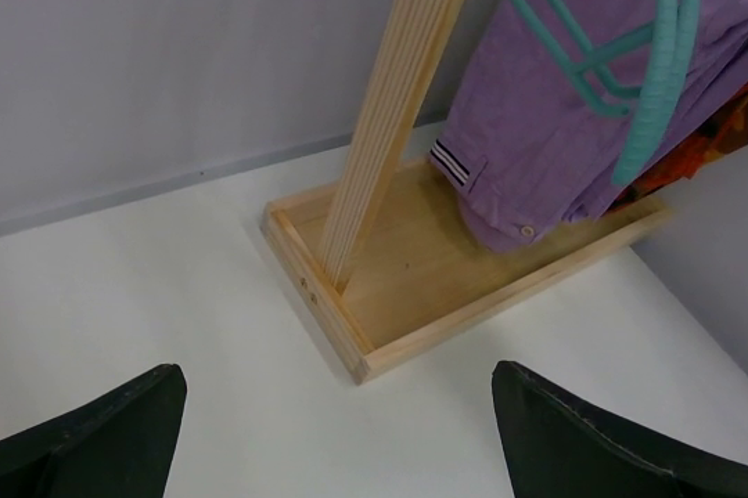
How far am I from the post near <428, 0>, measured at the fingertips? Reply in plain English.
From the end effector fingertips to the post near <428, 0> it is 302 millimeters.
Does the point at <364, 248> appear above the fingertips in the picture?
Yes.
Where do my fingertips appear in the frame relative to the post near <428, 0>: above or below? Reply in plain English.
The fingertips appear below the post near <428, 0> in the frame.
